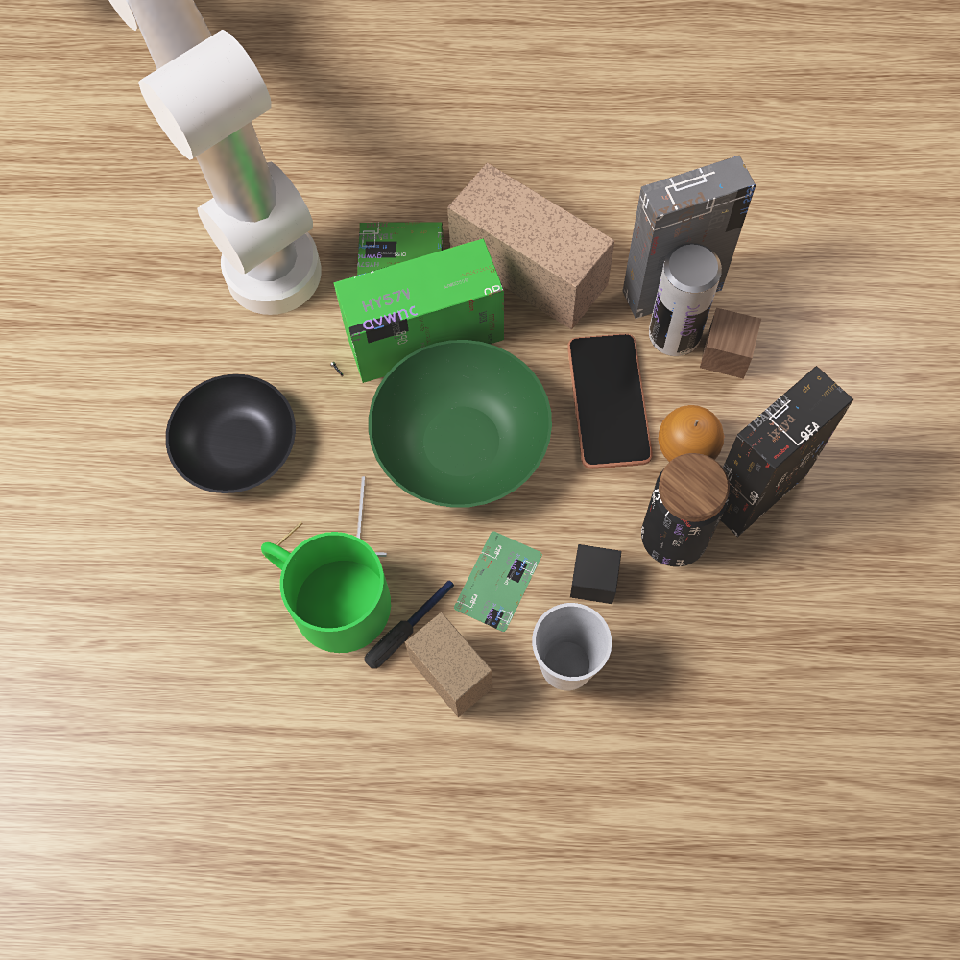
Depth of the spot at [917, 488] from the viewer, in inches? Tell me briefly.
About 46.6 inches from the camera.
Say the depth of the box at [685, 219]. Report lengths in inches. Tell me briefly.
43.6 inches.
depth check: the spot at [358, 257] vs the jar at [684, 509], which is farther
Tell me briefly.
The spot at [358, 257] lies farther out.
